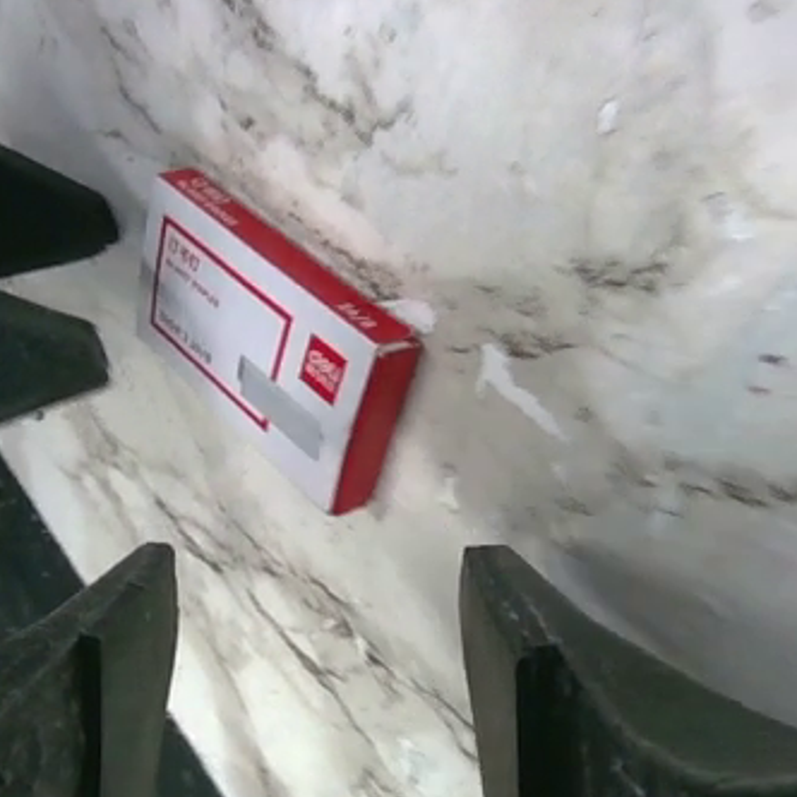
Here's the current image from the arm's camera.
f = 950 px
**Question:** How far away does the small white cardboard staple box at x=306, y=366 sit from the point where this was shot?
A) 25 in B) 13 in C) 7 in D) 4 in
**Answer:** C

